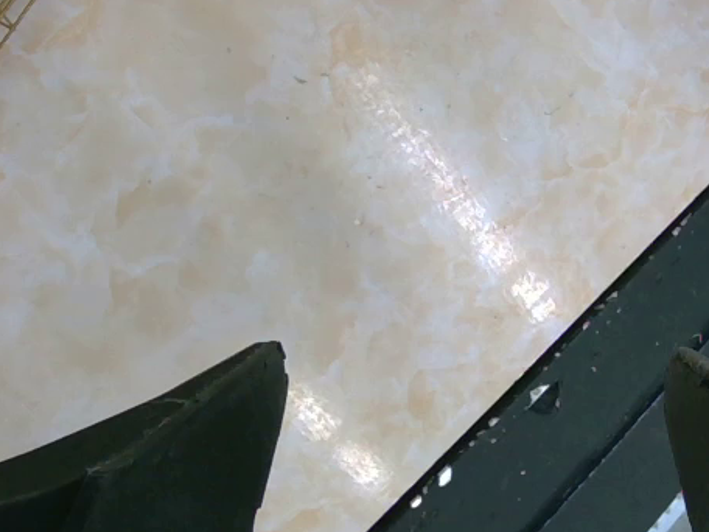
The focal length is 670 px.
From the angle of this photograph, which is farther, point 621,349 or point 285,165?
point 621,349

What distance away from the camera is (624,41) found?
0.344 metres

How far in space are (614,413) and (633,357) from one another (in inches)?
1.27

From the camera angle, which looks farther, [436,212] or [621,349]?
[621,349]

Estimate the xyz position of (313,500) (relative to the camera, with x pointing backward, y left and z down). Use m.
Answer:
(-0.311, 0.018, 0.107)

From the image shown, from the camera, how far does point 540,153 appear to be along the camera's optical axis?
33.4 cm

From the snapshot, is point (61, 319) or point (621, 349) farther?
point (621, 349)

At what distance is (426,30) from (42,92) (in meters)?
0.164

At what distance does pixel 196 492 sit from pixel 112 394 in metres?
0.198

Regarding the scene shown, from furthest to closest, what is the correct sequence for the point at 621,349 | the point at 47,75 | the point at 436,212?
the point at 621,349, the point at 436,212, the point at 47,75

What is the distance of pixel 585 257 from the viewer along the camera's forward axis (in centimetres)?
34.2

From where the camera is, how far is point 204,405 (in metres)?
0.112

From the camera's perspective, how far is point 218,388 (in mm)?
120

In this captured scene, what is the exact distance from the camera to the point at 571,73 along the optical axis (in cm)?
33.7

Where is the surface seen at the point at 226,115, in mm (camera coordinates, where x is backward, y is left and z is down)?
(-299, 53, -64)

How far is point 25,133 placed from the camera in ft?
0.928

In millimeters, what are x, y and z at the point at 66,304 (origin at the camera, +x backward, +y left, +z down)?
(-287, 112, 15)

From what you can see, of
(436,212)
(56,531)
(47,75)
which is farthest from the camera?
(436,212)

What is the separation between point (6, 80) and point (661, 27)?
12.32 inches

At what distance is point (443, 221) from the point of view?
323mm

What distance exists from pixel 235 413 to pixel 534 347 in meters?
0.240

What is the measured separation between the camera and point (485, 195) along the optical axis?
32.8 cm

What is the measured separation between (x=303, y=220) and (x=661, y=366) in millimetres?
211
